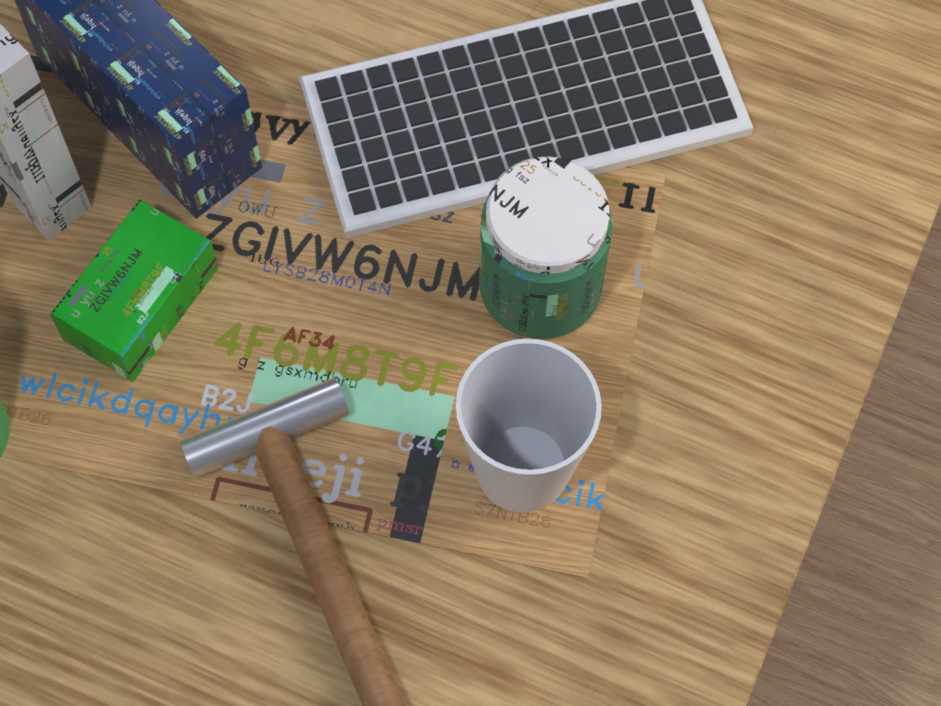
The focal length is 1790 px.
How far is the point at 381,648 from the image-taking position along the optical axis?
114.2 cm

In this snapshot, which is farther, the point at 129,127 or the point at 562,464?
the point at 129,127

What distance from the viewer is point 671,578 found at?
3.808 ft

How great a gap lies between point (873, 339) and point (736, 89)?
0.208 m

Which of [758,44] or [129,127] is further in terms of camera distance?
[758,44]

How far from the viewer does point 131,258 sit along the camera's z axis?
47.16 inches

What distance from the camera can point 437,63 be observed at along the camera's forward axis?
1291 millimetres

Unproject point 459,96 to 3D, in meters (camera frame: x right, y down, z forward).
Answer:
(-0.008, -0.184, 1.280)

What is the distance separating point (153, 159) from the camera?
1240 mm

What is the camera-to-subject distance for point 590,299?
119.1cm

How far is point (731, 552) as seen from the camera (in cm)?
116.8

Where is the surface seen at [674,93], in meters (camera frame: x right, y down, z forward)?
(0.147, -0.186, 1.286)

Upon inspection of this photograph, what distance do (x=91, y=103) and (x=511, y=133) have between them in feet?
0.982

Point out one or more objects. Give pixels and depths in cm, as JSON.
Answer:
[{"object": "keyboard", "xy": [520, 107], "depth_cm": 127.7}, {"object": "hammer", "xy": [304, 519], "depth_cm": 114.7}]

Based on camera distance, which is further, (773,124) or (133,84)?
(773,124)

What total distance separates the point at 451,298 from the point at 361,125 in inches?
5.64

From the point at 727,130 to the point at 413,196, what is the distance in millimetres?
229

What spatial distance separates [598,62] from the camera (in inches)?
50.85
